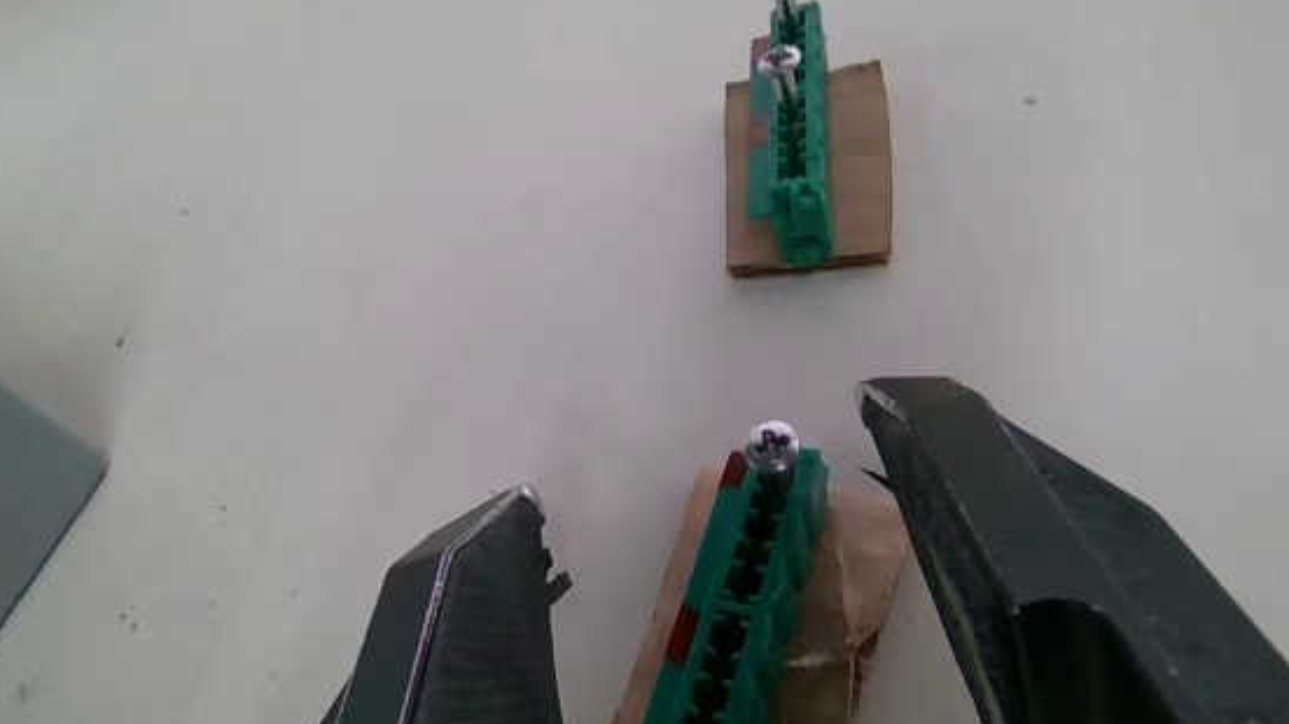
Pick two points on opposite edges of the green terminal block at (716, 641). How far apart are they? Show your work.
Actual size ≈ 1.3 cm
Endpoints: (673, 628), (783, 661)
Size in pixels = √((783 − 673)² + (661 − 628)²) = 115 px
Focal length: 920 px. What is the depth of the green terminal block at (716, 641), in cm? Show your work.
Depth = focal length × actual size / size in pixels = 920 × 1.3 / 115 = 10.4 cm
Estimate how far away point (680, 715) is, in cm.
9.5
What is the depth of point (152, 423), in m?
0.169
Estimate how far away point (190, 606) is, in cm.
14.6
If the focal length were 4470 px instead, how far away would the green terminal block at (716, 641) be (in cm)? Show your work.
Depth = focal length × actual size / size in pixels = 4470 × 1.3 / 115 = 50.5 cm
